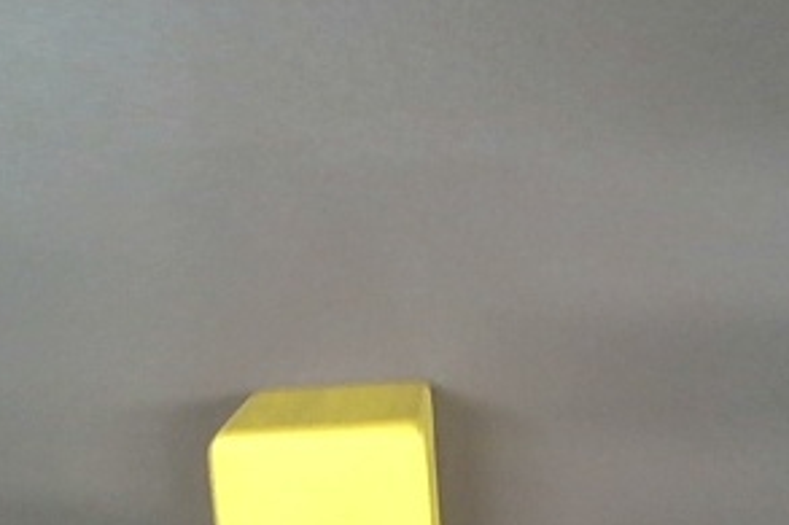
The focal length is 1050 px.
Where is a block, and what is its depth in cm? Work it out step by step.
Location: (329, 510)
Edges: (213, 517), (439, 504)
Size in pixels = √((439 − 213)² + (517 − 504)²) = 226 px
Actual size ≈ 5.2 cm
Distance = focal length × actual size / size in pixels = 1050 × 5.2 / 226 = 24.2 cm
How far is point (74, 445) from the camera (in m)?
0.286
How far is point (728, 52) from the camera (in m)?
0.264
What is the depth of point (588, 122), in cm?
26.8
